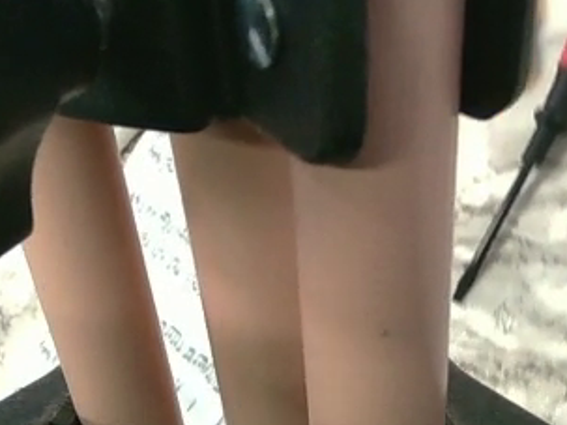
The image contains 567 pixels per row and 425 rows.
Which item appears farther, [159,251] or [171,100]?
[159,251]

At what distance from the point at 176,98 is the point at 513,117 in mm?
292

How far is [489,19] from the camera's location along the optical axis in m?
0.063

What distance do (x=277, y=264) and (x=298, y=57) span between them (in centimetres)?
3.6

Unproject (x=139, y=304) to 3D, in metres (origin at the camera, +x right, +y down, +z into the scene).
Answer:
(-0.017, 0.011, 0.088)

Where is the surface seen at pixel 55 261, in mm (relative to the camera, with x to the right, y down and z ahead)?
(-26, 6, 83)

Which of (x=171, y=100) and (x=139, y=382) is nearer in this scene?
(x=171, y=100)

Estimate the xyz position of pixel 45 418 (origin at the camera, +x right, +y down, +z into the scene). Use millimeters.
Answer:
(-30, 26, 91)

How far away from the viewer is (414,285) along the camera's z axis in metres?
0.070

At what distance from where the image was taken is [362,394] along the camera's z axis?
7.3 cm

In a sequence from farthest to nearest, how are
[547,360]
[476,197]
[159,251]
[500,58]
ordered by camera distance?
[159,251]
[476,197]
[547,360]
[500,58]

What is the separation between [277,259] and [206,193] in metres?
0.012

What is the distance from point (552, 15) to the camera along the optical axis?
1.124 feet

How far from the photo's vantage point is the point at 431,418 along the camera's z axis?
77mm

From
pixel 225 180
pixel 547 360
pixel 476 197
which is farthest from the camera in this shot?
pixel 476 197

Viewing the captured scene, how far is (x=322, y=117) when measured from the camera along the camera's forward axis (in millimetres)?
59

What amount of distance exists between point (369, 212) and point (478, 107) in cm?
1.4

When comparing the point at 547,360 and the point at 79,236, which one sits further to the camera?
the point at 547,360

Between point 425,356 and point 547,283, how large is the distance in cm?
23.4

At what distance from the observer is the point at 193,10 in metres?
0.065

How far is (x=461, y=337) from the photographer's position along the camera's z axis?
30.5 cm

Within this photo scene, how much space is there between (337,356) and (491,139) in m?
0.284

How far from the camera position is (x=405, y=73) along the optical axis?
0.060 meters
